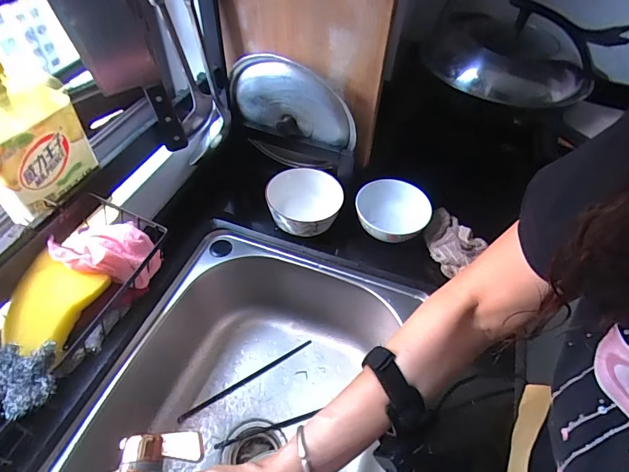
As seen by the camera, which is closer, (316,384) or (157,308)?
(157,308)

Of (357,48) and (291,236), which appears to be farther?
(291,236)

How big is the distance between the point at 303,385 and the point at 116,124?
54.3cm

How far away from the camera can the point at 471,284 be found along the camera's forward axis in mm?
347

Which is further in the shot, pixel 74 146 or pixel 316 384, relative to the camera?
pixel 316 384

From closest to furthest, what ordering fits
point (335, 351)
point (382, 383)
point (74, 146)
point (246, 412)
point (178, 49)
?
point (382, 383)
point (74, 146)
point (178, 49)
point (246, 412)
point (335, 351)

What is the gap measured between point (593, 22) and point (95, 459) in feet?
4.905

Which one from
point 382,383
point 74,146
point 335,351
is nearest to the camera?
point 382,383

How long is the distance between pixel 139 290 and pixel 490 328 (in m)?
0.356

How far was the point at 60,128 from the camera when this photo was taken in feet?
1.334

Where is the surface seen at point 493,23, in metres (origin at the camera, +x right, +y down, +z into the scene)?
(0.372, -0.440, 0.817)

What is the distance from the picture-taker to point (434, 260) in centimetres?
65.4

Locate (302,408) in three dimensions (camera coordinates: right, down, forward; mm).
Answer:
(-21, 307, 703)

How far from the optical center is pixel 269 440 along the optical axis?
0.688 meters

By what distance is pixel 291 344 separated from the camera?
0.775 m

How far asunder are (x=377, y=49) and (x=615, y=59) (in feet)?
2.569

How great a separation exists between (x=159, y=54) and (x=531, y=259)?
638mm

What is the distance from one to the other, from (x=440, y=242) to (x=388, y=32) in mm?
329

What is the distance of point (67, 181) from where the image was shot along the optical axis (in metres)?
0.439

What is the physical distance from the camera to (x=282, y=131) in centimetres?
66.1

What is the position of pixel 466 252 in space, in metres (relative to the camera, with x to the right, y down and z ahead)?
(0.244, 0.026, 0.635)

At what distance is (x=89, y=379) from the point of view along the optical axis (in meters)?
0.514

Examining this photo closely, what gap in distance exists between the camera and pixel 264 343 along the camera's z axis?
2.547 ft
